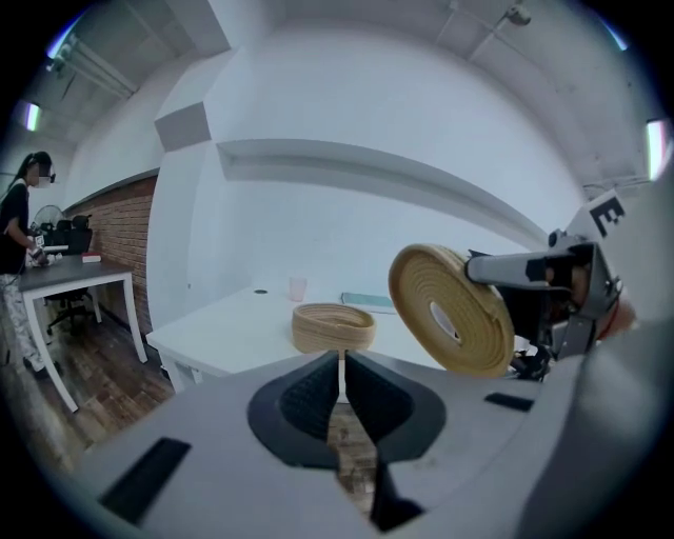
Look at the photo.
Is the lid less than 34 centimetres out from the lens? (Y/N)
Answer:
Y.
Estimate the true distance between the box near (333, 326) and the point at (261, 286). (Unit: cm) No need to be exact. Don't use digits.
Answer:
Sixty-two centimetres.
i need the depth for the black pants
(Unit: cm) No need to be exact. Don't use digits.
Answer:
Not found.
